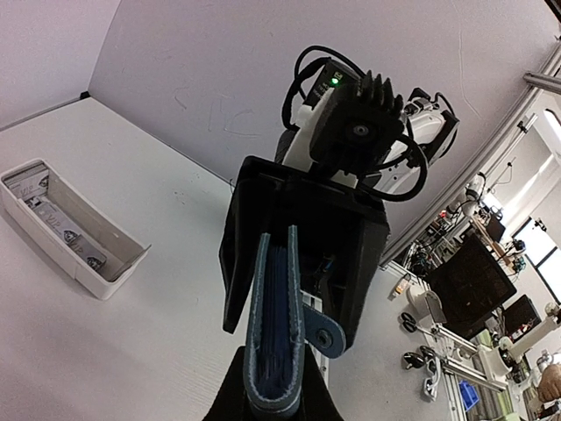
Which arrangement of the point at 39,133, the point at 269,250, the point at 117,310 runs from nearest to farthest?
the point at 269,250 < the point at 117,310 < the point at 39,133

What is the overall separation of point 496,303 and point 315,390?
196.5 centimetres

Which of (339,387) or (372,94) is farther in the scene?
(339,387)

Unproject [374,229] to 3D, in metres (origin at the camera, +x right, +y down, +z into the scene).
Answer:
(0.065, 0.015, 0.182)

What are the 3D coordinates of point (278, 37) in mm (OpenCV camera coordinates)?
(14, -398, 634)

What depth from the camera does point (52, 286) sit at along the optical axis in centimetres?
33.7

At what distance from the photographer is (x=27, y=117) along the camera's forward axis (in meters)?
0.543

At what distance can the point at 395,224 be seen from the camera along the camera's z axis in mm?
836

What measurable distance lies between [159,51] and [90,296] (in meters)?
0.624

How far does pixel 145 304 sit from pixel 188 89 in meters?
0.552

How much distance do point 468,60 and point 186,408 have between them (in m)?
0.910

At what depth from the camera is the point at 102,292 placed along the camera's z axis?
356mm

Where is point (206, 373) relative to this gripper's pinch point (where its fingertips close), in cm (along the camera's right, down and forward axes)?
(-9.6, 19.3, 29.2)

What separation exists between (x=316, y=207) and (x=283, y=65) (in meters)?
0.588

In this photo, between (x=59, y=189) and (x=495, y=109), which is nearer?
(x=59, y=189)

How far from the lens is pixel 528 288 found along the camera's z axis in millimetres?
3456

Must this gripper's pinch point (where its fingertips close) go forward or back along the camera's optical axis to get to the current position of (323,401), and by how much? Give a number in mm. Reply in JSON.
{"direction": "back", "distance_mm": 32}

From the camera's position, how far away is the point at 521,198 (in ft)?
11.867

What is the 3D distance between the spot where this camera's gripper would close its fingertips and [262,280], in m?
0.029

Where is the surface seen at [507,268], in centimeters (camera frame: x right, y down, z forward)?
(219.7, 59.1, 214.8)

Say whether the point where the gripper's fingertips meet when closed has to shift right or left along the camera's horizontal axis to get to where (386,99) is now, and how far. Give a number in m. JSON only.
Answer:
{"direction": "right", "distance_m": 0.052}

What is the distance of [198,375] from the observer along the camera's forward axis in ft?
1.228

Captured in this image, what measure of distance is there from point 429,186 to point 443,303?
55.27 inches

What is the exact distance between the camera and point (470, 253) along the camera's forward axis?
62.98 inches

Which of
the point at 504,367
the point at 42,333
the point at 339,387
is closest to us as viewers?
the point at 42,333

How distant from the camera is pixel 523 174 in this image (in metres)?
3.421

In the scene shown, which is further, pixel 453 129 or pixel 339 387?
pixel 339 387
